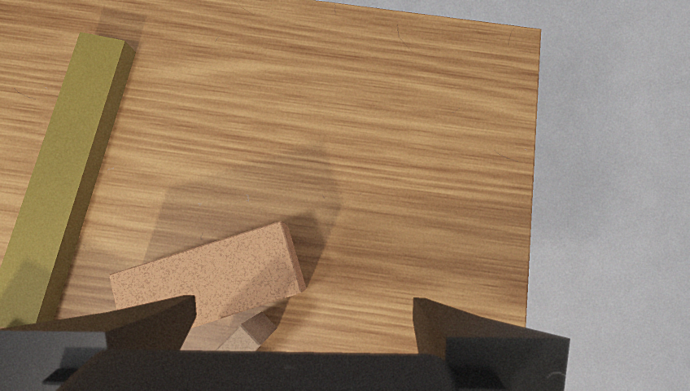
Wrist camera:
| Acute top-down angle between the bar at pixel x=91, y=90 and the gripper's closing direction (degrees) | 79 degrees |
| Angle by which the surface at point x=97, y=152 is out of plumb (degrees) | 0 degrees |
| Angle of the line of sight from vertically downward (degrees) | 10 degrees |
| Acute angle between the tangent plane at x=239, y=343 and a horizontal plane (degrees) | 0 degrees |
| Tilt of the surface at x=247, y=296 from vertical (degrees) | 90 degrees |
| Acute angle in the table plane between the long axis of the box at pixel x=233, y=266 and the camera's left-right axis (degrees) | 18 degrees |
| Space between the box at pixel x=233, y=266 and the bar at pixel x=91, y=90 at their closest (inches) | 1.8in |
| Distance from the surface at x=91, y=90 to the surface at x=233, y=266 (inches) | 6.1in |
